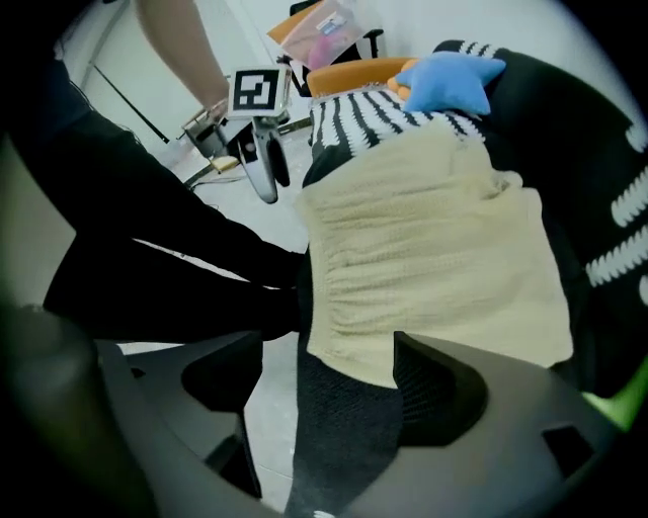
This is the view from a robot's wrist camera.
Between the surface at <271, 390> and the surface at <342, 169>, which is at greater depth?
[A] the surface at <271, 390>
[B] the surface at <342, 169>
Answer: [A]
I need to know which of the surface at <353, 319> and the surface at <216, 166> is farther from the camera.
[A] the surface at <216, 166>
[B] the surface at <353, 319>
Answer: [A]
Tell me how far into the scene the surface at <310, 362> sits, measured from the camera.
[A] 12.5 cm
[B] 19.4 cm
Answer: [B]
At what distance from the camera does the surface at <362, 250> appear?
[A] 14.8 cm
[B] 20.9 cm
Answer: [B]
